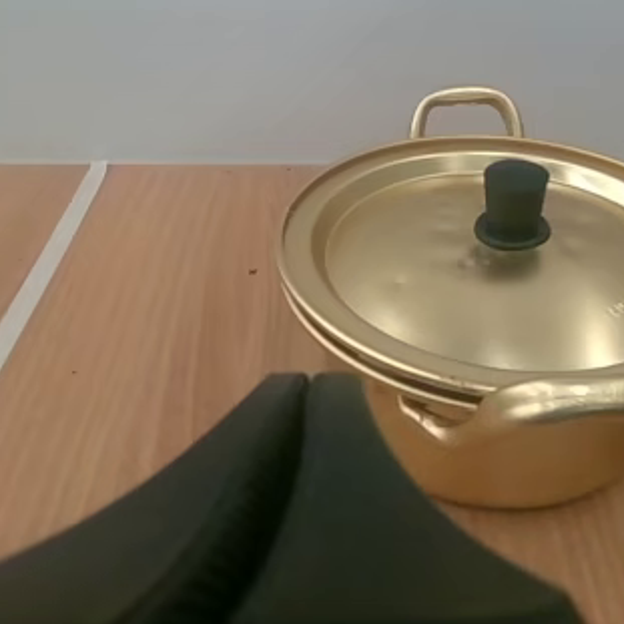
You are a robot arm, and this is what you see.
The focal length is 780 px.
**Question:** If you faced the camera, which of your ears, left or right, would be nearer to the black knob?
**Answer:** Left.

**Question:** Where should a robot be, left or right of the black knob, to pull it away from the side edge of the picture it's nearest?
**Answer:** Left.

